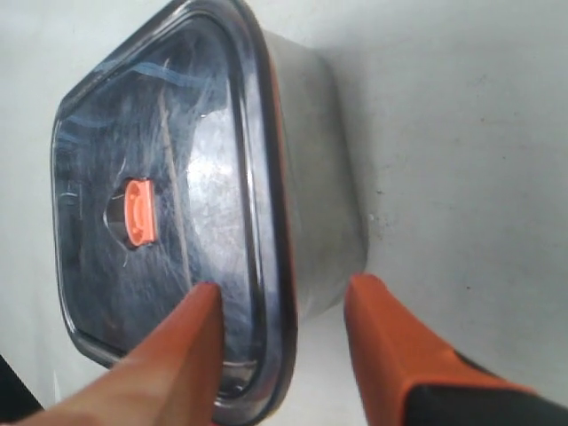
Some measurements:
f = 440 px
I need the offset from my fingertips to the lid along my own left/right, up/down and forward/back axes. 0.04 meters left, 0.02 meters up and 0.06 meters forward.
